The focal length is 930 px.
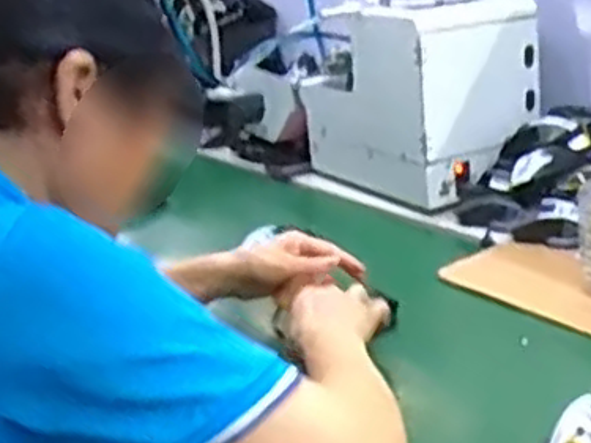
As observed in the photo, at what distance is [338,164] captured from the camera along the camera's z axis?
1398mm

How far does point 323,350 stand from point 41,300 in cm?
25.2

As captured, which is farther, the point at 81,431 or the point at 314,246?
the point at 314,246

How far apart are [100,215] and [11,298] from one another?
18.3cm

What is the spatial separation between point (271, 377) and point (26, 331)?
5.69 inches

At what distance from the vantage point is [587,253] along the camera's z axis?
96.9 centimetres

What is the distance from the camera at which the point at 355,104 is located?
4.452 feet

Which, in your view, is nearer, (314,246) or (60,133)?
(60,133)

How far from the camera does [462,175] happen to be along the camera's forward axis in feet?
4.162

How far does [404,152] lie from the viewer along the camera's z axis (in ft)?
4.145

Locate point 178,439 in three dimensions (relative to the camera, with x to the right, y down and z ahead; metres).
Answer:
(-0.064, 0.125, 0.569)

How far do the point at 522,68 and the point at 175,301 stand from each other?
0.825 meters

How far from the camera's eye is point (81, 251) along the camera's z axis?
59.2 centimetres

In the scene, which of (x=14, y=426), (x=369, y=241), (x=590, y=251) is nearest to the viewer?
(x=14, y=426)

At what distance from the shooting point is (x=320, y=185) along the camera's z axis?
4.875ft

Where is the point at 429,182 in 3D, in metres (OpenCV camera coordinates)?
(0.180, -0.053, 1.237)

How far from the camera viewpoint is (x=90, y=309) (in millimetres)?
591

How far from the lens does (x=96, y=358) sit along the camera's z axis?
59.6cm

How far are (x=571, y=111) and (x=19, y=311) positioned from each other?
0.917 meters

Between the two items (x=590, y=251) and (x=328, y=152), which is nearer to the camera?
(x=590, y=251)

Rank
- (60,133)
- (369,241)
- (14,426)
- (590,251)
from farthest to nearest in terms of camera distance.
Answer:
(369,241)
(590,251)
(60,133)
(14,426)

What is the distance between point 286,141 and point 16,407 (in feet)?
3.474

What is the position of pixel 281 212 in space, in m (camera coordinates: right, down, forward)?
(-0.017, -0.016, 1.501)
